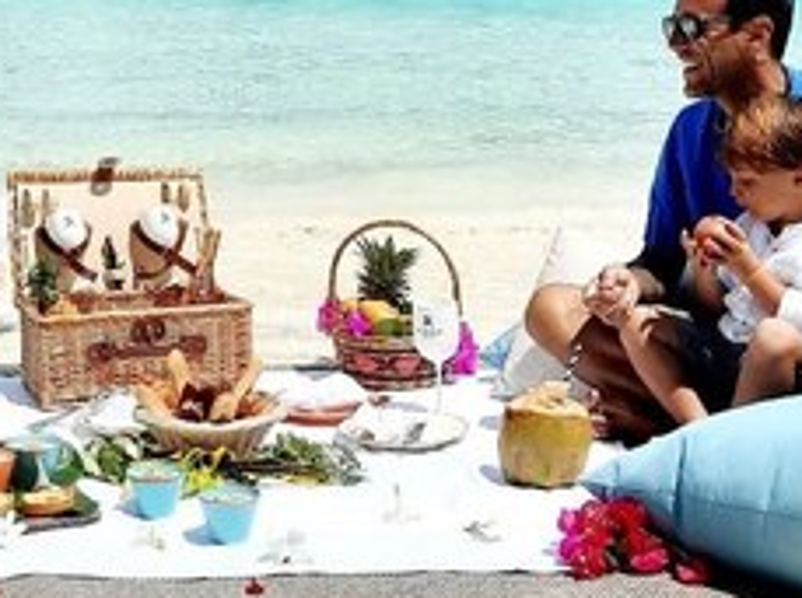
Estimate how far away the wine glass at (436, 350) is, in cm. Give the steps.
Opposite edges: (436, 302), (440, 412)
Real size ≈ 32.8 cm
Size in the image = √((440 - 436)² + (412 - 302)²) = 110 px
Focal length ≈ 2020 px
Depth = focal length · real size / size in the image = 2020 · 32.8 / 110 = 602.3 cm
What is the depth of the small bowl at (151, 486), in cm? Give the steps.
Opposite edges: (154, 459), (154, 521)
Real size ≈ 16.3 cm
Size in the image = 521 - 459 = 62 px
Depth = focal length · real size / size in the image = 2020 · 16.3 / 62 = 531.1 cm
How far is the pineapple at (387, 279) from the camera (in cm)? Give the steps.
Opposite edges: (389, 235), (390, 306)
Real size ≈ 24.8 cm
Size in the image = √((390 - 389)² + (306 - 235)²) = 71 px
Depth = focal length · real size / size in the image = 2020 · 24.8 / 71 = 705.6 cm
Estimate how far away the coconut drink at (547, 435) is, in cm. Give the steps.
Opposite edges: (549, 381), (549, 490)
Real size ≈ 30.3 cm
Size in the image = 490 - 381 = 109 px
Depth = focal length · real size / size in the image = 2020 · 30.3 / 109 = 561.5 cm
